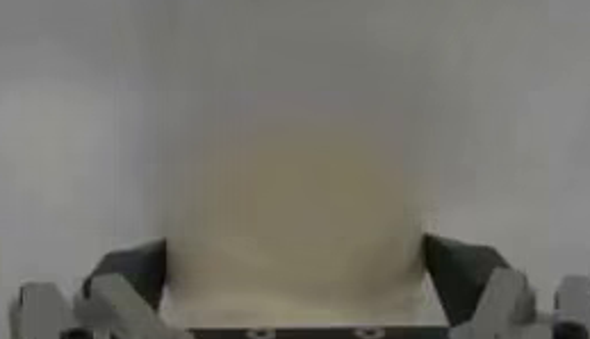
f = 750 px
What depth would a depth sensor at the camera report for the point at column 531, row 39, in m? Digits only. 0.245
Determine the distance from the point at column 486, row 230 to the point at column 276, row 233. Measure in m. Digits only. 0.068
What's the camera depth reading for the point at column 329, row 251, in m? Digits only. 0.250
Give the depth of the point at column 588, row 96 relative to the camera. Measure in m. Digits only. 0.250
From where this photo was taken, how far away is the point at column 279, row 14, in m? Digits only. 0.223
Distance from the point at column 531, row 39 to the point at column 329, row 251, in m? Digits only. 0.095
